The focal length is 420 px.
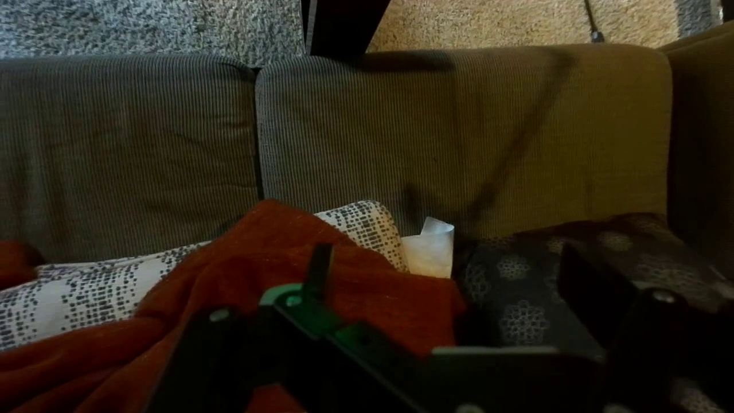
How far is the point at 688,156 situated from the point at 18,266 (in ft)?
3.88

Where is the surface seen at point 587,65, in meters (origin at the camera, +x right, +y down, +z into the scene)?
(0.413, -0.274, 0.800)

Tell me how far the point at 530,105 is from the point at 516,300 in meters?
0.36

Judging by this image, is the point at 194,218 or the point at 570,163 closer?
the point at 194,218

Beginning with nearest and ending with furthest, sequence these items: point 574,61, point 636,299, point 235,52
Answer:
1. point 636,299
2. point 574,61
3. point 235,52

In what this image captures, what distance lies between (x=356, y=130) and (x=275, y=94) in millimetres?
146

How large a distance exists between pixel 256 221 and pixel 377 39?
76.1 cm

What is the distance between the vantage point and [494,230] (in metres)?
0.80

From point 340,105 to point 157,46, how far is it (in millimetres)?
617

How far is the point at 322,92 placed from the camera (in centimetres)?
70.6

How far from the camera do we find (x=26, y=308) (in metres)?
0.53

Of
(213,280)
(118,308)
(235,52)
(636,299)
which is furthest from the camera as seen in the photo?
(235,52)

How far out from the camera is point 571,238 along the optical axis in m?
0.76

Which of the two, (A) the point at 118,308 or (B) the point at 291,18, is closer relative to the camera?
(A) the point at 118,308

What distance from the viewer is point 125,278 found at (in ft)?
1.81

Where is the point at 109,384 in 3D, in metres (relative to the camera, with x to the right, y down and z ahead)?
(-0.281, 0.189, 0.454)

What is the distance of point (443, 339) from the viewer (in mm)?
612

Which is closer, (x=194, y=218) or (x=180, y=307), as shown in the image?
(x=180, y=307)

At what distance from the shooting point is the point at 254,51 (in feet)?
3.54

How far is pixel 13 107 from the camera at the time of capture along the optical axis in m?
0.63

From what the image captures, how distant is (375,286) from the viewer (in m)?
0.56

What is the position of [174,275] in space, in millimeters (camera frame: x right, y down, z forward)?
(-247, 84, 531)

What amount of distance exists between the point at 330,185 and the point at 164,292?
0.32 m
